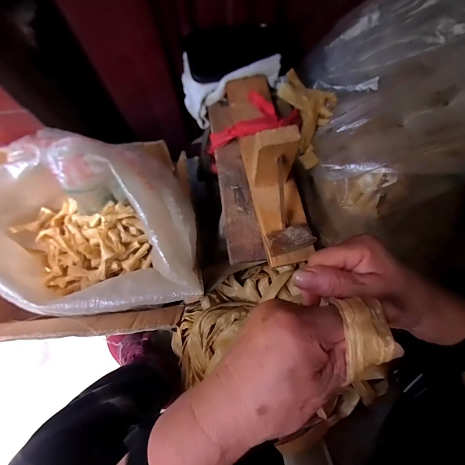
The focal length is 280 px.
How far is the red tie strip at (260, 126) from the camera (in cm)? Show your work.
Opposite edges: (208, 149), (300, 117)
Physical span ≈ 14.2 cm
Apparent span = √((300 - 208)² + (149 - 117)²) = 97 px
Distance = focal length × physical span / apparent span = 280 × 14.2 / 97 = 41.0 cm
